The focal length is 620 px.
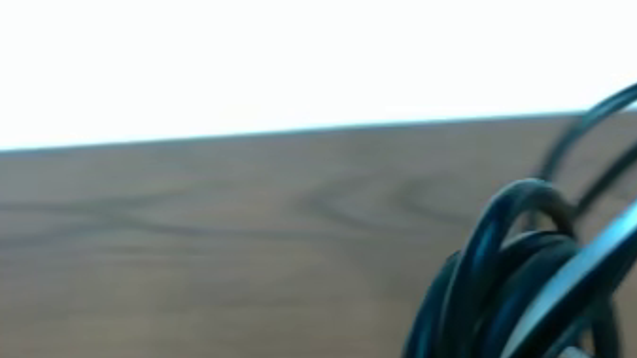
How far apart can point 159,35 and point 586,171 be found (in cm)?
41.4

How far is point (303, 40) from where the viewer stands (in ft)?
1.918

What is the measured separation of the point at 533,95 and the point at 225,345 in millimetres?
383

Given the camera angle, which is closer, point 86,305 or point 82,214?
point 86,305

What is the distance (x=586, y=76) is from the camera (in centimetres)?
58.7

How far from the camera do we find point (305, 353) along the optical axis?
50.4 cm

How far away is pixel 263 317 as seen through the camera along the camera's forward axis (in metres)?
0.534

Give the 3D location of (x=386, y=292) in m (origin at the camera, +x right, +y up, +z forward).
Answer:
(0.059, -0.098, 0.525)

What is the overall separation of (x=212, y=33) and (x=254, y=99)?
3.23 inches

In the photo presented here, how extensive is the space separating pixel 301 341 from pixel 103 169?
29.9cm

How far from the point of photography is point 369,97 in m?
0.633

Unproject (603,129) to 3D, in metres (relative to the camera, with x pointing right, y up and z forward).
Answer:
(0.290, 0.052, 0.593)

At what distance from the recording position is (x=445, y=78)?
60.5 cm

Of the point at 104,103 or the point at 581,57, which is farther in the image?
the point at 104,103

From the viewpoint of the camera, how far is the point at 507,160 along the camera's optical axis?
23.28 inches

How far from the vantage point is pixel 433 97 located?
626mm

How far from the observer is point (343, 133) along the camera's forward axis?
65.3 centimetres

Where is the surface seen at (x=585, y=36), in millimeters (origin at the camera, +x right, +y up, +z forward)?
(249, 134, 553)

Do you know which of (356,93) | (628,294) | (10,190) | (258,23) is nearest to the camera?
(628,294)

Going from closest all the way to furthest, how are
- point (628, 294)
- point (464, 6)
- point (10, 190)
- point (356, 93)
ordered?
1. point (628, 294)
2. point (464, 6)
3. point (356, 93)
4. point (10, 190)

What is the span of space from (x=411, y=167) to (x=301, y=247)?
0.135m

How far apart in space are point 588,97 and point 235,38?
352 millimetres

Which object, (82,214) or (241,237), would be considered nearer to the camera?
(241,237)
